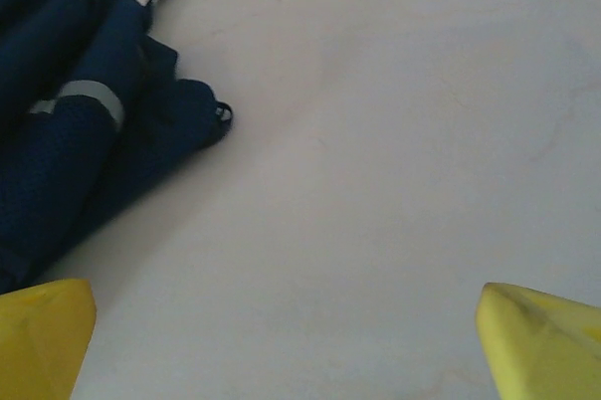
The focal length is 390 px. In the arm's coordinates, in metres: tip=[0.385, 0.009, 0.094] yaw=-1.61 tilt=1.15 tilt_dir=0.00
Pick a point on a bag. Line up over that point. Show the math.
Bag: pixel (80, 116)
Where the gripper would land: (302, 370)
Gap right in the image ≈ -0.097 m
Gap up in the image ≈ 0.094 m
Image right, in the arm's axes = (cos(yaw), sin(yaw)) = (cos(-1.61), sin(-1.61)) = (-0.039, -0.999)
Image up, in the arm's axes = (-sin(yaw), cos(yaw)) = (0.999, -0.039)
Move = gap right · image right + gap up · image up = -0.097 · (-0.039, -0.999) + 0.094 · (0.999, -0.039) = (0.098, 0.093) m
New position = tip + move = (0.385, 0.009) + (0.098, 0.093) = (0.483, 0.102) m
Length of the move = √(0.098² + 0.093²) = 0.135 m
Lined up already (within 0.02 m)? 0.135 ≥ 0.02, so no
